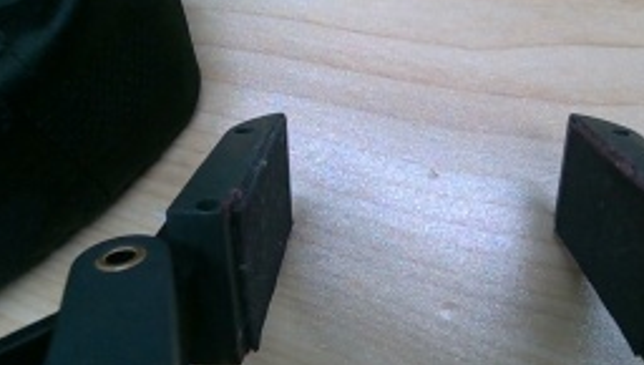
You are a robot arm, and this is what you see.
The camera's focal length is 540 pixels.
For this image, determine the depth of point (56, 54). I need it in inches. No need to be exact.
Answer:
roughly 3 in
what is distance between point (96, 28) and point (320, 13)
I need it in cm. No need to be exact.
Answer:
roughly 6 cm
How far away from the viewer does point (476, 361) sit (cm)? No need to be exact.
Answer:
roughly 10 cm
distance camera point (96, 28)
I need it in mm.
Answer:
roughly 91 mm
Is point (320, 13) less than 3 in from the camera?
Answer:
no
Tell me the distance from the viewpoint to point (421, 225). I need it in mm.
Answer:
roughly 107 mm
